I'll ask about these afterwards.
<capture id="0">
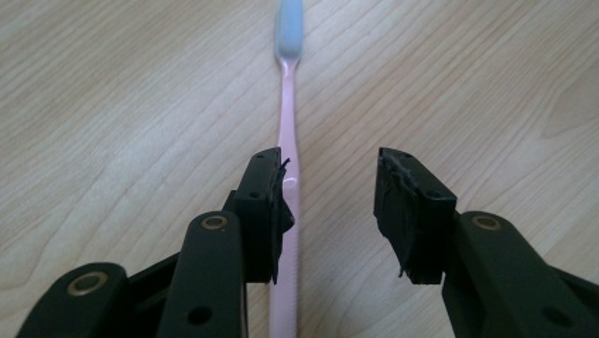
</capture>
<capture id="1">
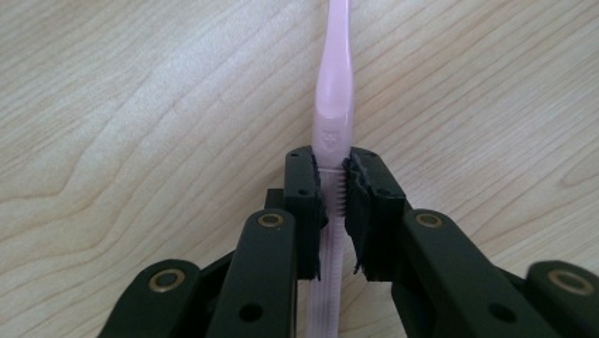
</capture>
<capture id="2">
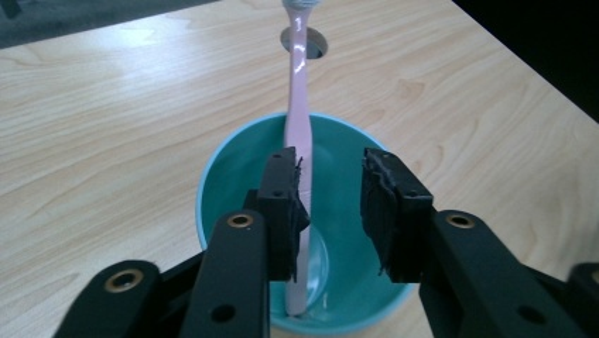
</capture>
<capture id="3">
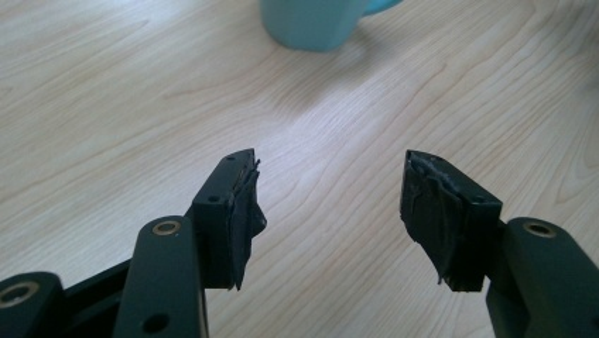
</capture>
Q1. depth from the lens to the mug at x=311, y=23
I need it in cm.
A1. 20cm from the camera.

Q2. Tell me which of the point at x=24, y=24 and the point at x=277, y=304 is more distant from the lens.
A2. The point at x=24, y=24, by depth.

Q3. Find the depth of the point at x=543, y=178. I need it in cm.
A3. 22cm from the camera.

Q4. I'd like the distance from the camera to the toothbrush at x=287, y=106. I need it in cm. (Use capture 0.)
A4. The camera is 14cm from the toothbrush at x=287, y=106.

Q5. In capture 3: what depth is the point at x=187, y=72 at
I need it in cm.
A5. Estimated at 20cm.

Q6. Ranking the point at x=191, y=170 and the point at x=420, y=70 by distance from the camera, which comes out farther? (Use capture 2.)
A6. That would be the point at x=420, y=70.

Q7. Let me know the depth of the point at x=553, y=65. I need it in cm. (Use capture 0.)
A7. I'd say 16cm.

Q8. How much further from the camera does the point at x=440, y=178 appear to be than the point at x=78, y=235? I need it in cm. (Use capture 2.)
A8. The gap is 8cm.

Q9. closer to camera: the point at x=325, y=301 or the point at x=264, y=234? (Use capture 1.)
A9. It's the point at x=264, y=234.

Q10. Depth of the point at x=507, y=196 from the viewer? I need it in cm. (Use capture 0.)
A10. Close to 16cm.

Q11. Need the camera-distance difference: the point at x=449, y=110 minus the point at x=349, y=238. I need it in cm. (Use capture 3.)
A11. By about 4cm.

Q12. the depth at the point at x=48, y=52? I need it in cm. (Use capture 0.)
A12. The point at x=48, y=52 sits about 13cm away.

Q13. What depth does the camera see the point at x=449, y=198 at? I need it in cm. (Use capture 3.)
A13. Looks like 8cm.

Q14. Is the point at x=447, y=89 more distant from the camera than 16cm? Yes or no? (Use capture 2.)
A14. Yes

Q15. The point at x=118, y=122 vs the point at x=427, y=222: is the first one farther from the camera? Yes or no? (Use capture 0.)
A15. Yes

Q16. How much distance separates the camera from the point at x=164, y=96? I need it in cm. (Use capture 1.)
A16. The camera is 11cm from the point at x=164, y=96.

